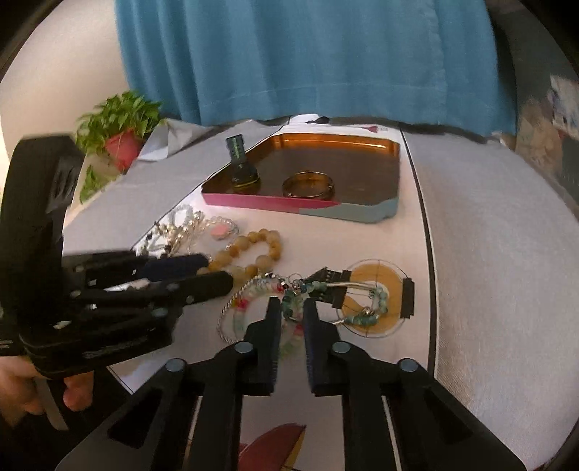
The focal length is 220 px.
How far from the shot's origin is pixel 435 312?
0.399 ft

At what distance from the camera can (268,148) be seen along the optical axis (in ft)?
1.353

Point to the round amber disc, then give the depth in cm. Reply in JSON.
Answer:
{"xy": [394, 282], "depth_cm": 14.7}

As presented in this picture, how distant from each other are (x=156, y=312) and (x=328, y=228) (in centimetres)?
15.8

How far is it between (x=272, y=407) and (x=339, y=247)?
0.131 m

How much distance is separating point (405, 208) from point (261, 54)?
570 mm

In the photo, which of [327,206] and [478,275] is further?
[327,206]

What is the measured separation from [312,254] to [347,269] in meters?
0.032

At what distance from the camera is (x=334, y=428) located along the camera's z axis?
0.084 m

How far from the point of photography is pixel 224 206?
0.865 ft

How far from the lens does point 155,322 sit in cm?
8.4

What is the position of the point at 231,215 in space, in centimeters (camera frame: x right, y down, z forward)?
(-6.6, -3.3, 24.5)

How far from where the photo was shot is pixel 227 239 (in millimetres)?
214

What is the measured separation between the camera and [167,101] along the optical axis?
2.016ft

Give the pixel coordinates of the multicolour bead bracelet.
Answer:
(239, 304)

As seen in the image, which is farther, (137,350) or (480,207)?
(480,207)

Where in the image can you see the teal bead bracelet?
(289, 303)

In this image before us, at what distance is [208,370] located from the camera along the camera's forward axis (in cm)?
6.4

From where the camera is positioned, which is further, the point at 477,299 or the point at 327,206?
the point at 327,206

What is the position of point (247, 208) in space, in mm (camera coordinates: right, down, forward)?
(-48, -42, 250)
